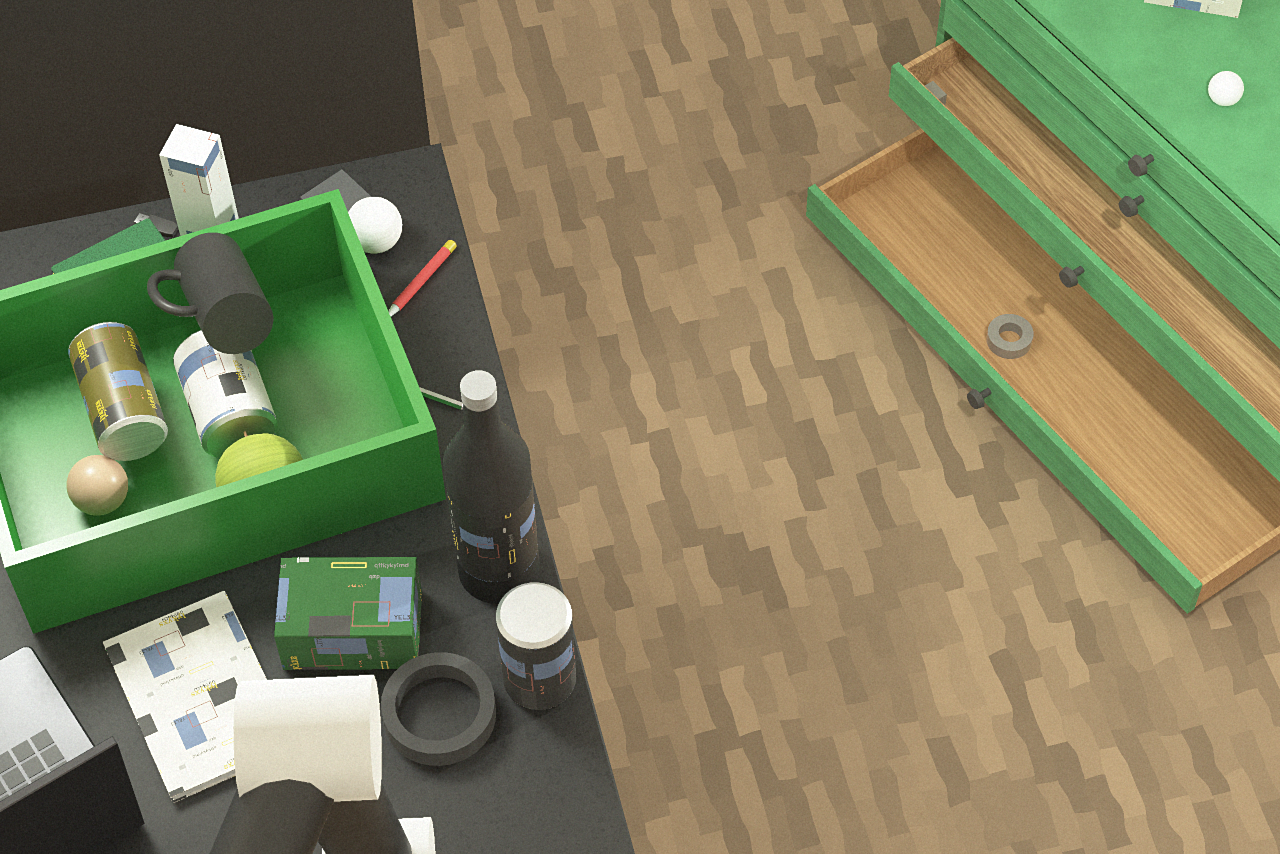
(1) Determine whether the spot at pixel (262,215) or the spot at pixel (312,161) is closer to the camera.
Solution: the spot at pixel (262,215)
(2) Determine whether the spot at pixel (757,843) or the mug @ (217,293) is closer to the camera.
Solution: the mug @ (217,293)
(3) Determine whether the spot at pixel (564,574) or the book @ (187,689) is closer to the camera.
Solution: the book @ (187,689)
(4) Determine whether the spot at pixel (549,534) or the can @ (222,394) is closer to the camera.
Solution: the can @ (222,394)
(5) Determine whether the spot at pixel (217,123) or the spot at pixel (362,457) is closer to the camera.
Solution: the spot at pixel (362,457)
(6) What's the straight distance from the book @ (187,689) over to the can @ (222,394)?
Solution: 0.29 meters
(7) How far is the mug @ (217,293) away from the spot at pixel (549,534)?
Solution: 1.03 meters
